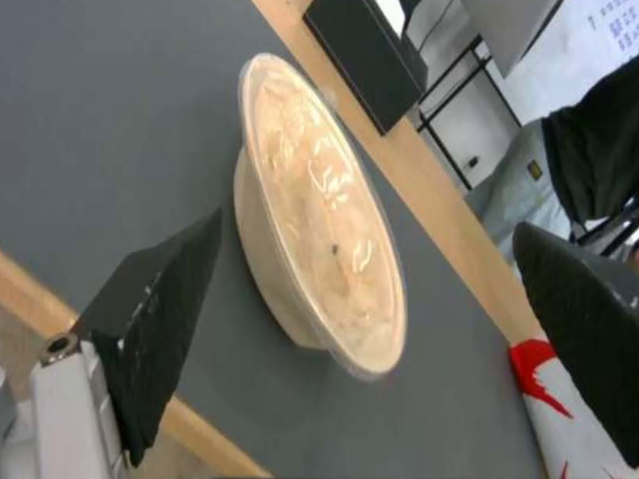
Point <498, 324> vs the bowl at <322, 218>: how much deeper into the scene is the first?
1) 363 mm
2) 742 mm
1
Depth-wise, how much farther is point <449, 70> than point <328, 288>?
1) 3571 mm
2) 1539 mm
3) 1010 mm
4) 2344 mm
4
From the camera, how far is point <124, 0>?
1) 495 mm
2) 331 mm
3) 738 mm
2
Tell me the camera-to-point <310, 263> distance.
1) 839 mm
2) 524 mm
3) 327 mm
3
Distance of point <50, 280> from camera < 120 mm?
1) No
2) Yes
1
